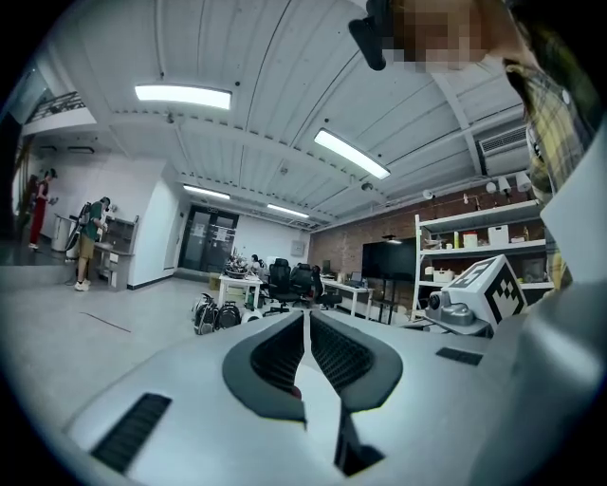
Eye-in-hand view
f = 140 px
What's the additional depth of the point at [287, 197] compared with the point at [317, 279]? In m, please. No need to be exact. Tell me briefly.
The gap is 0.9 m.
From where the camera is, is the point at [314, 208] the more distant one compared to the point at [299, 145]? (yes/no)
Yes
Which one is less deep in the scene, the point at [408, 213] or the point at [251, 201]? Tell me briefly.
The point at [408, 213] is closer to the camera.
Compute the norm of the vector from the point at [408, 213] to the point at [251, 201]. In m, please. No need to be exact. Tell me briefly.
About 4.3 m.
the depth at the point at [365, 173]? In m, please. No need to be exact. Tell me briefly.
Depth: 2.4 m.
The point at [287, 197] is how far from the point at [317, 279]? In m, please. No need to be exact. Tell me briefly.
They're about 2.4 m apart.
